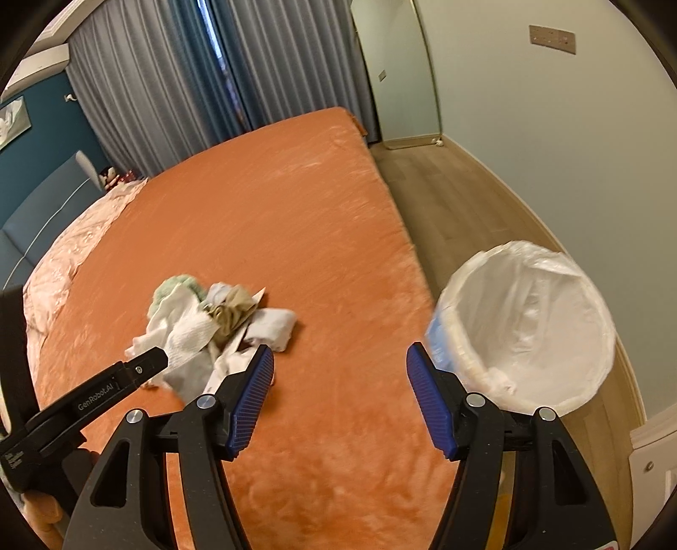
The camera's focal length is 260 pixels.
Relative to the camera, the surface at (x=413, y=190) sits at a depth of 139.4 centimetres.
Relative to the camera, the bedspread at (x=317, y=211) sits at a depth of 54.4 centimetres.
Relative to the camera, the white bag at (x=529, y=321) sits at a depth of 37.9 centimetres.
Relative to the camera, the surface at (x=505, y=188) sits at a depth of 115.8 centimetres.
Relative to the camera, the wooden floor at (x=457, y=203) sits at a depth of 124.7 centimetres.
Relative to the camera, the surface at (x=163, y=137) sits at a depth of 155.5 centimetres.
